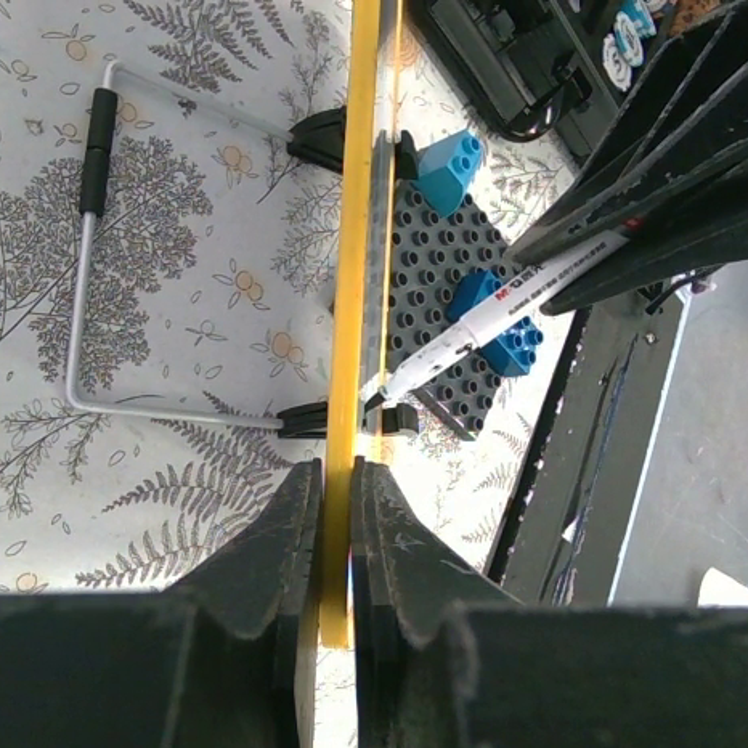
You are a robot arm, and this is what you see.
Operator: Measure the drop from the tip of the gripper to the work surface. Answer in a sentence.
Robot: The drop is 0.171 m.
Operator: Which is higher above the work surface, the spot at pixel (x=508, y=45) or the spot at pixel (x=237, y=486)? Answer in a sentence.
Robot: The spot at pixel (x=508, y=45) is higher.
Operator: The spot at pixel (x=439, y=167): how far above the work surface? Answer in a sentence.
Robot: It's 0.031 m up.
